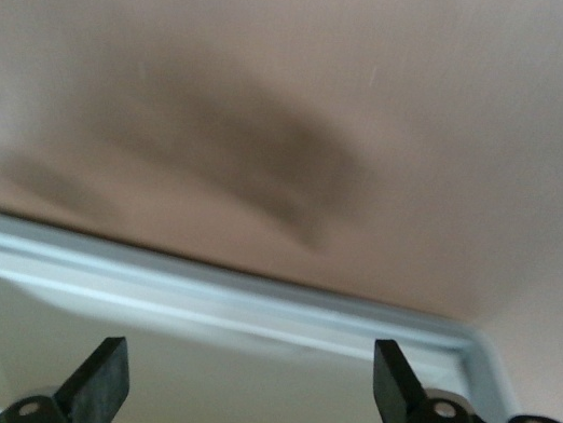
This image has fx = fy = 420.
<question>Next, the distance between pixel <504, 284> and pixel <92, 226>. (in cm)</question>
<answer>20.2 centimeters.</answer>
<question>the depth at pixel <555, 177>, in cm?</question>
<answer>15.9 centimeters.</answer>
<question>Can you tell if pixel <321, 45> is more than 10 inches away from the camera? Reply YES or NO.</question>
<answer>NO.</answer>
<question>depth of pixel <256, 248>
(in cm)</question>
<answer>20.3 centimeters.</answer>
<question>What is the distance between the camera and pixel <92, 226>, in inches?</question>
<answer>8.0 inches.</answer>
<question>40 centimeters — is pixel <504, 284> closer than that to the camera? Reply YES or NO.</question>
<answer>YES.</answer>
